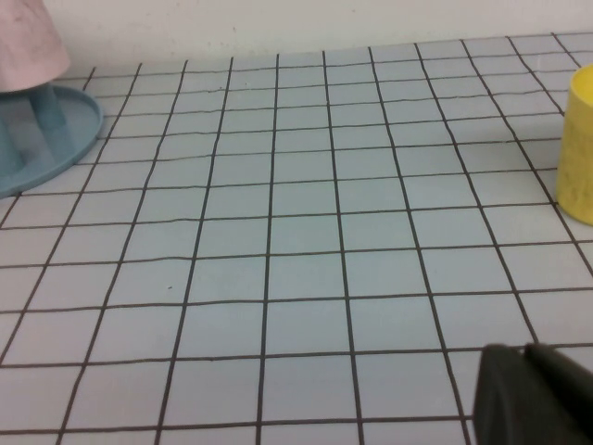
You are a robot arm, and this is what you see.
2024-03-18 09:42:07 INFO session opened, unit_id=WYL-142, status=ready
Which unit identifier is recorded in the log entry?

WYL-142

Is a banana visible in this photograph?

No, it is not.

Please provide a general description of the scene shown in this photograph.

The photograph shows a surface of white square tiles separated by dark grout lines. A blue-grey stand with a rounded base holds a pale pink object at the upper left, and a yellow cup-like object is partly visible at the right edge. A dark object, which appears to be part of the gripper, occupies the lower right corner.

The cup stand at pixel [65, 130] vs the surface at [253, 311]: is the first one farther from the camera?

yes

